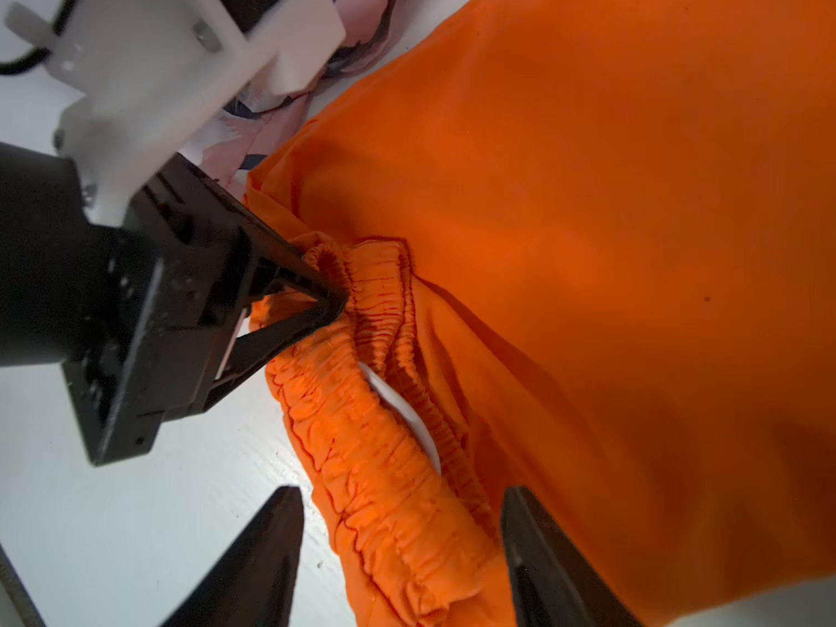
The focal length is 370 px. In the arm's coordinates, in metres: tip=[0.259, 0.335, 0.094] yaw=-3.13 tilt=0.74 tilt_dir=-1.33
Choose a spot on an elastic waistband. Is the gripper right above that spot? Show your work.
Elastic waistband: pixel (384, 423)
Spot straight below the gripper: (425, 470)
Error right in the image ≈ -0.016 m
Error up in the image ≈ 0.015 m
Image right, in the arm's axes = (cos(yaw), sin(yaw)) = (cos(-3.13), sin(-3.13)) = (-1.000, -0.012)
Image up, in the arm's axes = (-sin(yaw), cos(yaw)) = (0.012, -1.000)
Move = error right · image right + error up · image up = -0.016 · (-1.000, -0.012) + 0.015 · (0.012, -1.000) = (0.016, -0.015) m
Target = tip + move = (0.259, 0.335) + (0.016, -0.015) = (0.275, 0.320) m
Length of the move = √(0.016² + (-0.015)²) = 0.022 m
Lined up (within 0.02 m)? 0.022 ≥ 0.02, so no
